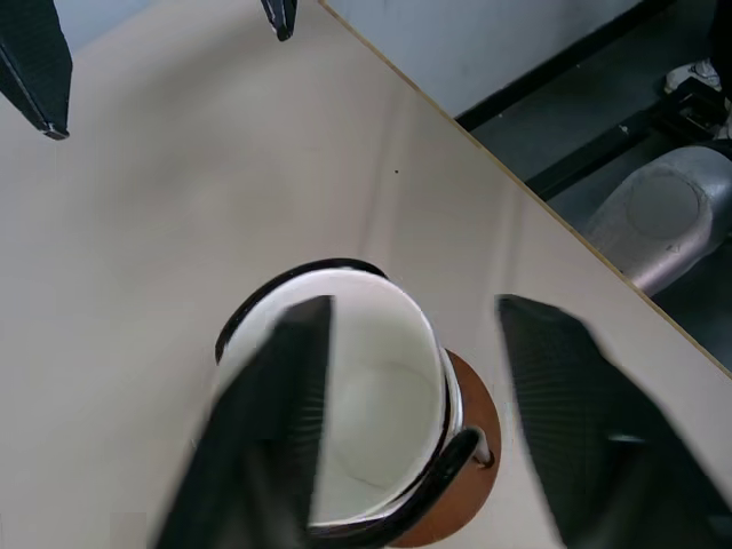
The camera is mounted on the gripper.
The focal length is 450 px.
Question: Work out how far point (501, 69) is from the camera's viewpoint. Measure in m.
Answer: Around 0.992 m

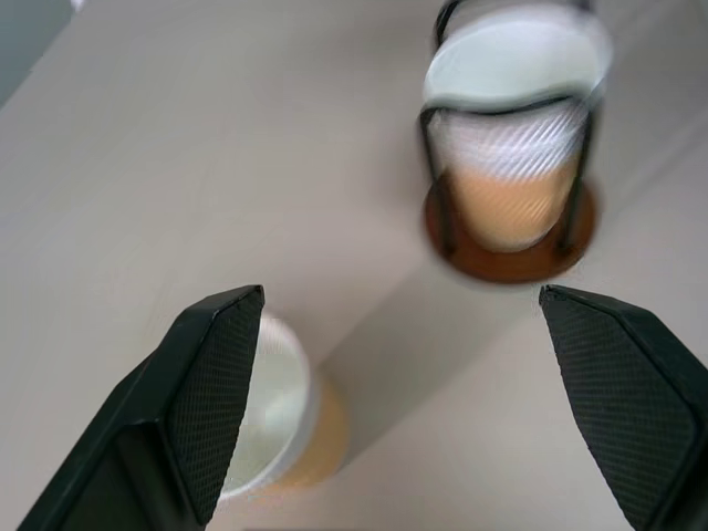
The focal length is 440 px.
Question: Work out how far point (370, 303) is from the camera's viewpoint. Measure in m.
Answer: Around 0.280 m

